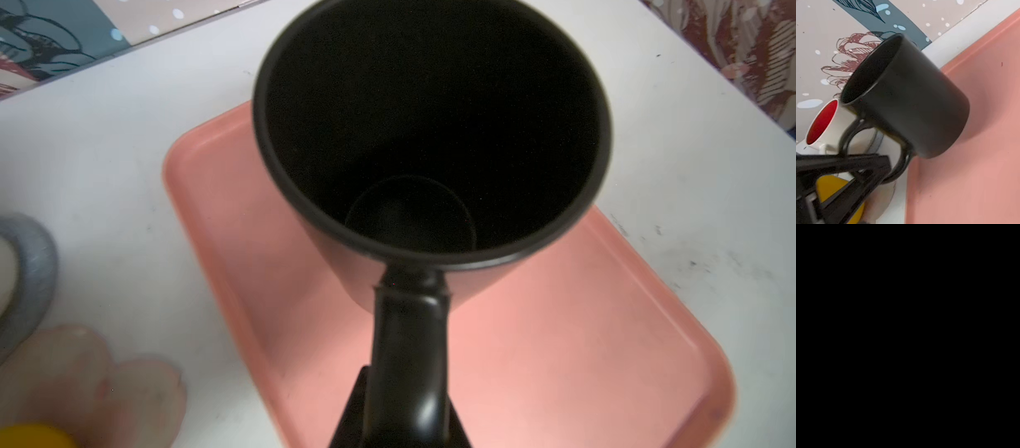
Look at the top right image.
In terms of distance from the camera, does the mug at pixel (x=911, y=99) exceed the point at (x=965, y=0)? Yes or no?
No
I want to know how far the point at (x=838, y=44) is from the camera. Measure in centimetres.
About 69.5 cm.
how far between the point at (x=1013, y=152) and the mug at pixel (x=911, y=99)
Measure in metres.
My estimate is 0.131 m.
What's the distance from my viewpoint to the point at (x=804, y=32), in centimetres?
It's about 68.4 cm away.
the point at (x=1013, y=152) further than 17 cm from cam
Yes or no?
Yes
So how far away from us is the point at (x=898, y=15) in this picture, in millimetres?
It's roughly 616 mm from the lens.
